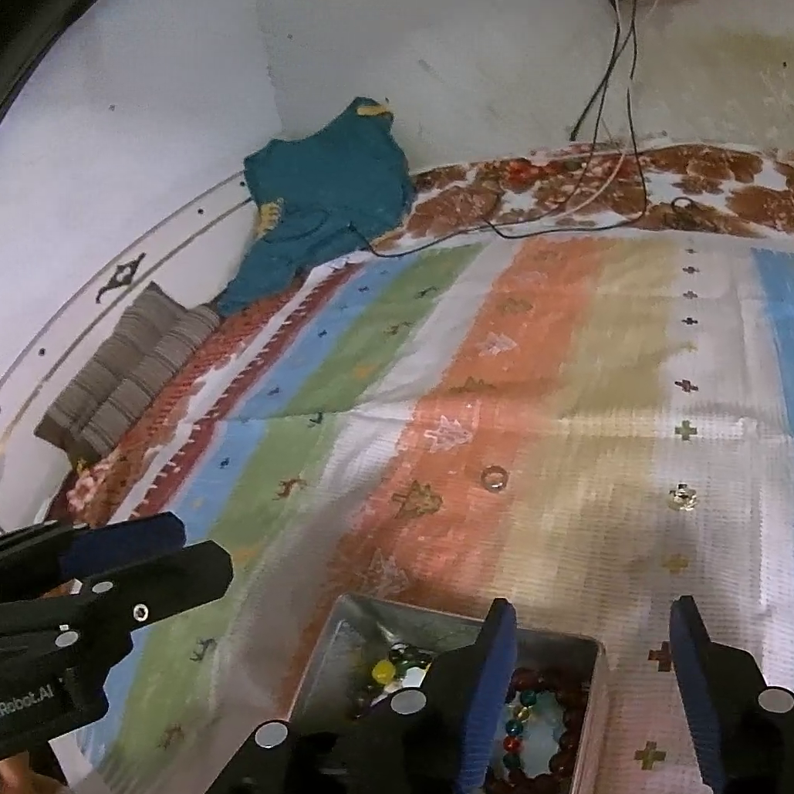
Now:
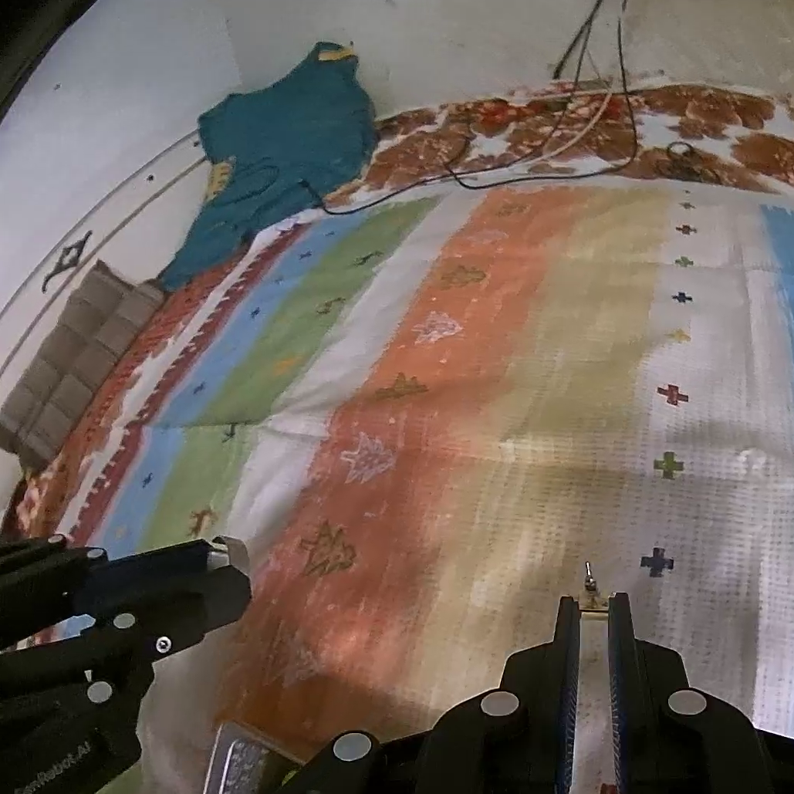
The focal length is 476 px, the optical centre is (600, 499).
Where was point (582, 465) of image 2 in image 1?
[622, 434]
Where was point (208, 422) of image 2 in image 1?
[291, 413]
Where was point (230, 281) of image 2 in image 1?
[290, 308]
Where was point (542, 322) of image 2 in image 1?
[582, 340]
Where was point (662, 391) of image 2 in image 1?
[678, 384]
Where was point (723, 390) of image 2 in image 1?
[724, 383]
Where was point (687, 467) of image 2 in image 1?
[699, 431]
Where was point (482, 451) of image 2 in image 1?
[543, 426]
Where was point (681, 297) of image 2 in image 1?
[689, 321]
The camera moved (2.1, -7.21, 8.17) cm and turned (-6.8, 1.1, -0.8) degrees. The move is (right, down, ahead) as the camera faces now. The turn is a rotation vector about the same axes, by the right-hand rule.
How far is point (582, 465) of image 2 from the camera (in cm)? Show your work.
Match in image 1: (622, 434)
Lens distortion: small
With the camera's turn undone = (622, 434) rotated by (6.8, -1.1, 0.8) degrees = (615, 376)
Disparity in y = 376 - 465 = -89 px
Pixels from centre = 376 - 499 = -123 px
Depth = (focal length * move down - pixels from centre * move ahead) / disparity = (476 * (-7.21) - (-123) * 8.17) / (-89) = (-3431.96 - (-1004.91)) / (-89) = -2427.05 / (-89) = 27.3 cm
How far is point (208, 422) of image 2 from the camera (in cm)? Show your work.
Match in image 1: (291, 413)
Lens distortion: too large to triangulate
Estimated depth ~ 31.3 cm
